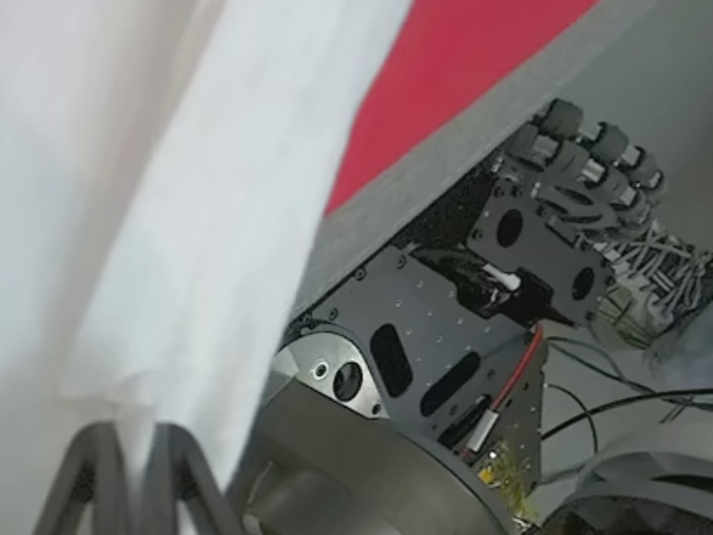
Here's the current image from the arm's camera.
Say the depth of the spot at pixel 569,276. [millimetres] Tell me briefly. From where the picture was taken, the spot at pixel 569,276 is about 630 millimetres away.
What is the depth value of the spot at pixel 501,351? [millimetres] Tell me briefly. The spot at pixel 501,351 is at a depth of 654 millimetres.
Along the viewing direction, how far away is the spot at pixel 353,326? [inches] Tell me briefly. In camera coordinates, the spot at pixel 353,326 has a depth of 21.4 inches.
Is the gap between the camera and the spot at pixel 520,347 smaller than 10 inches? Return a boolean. False
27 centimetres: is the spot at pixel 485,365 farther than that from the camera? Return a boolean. True
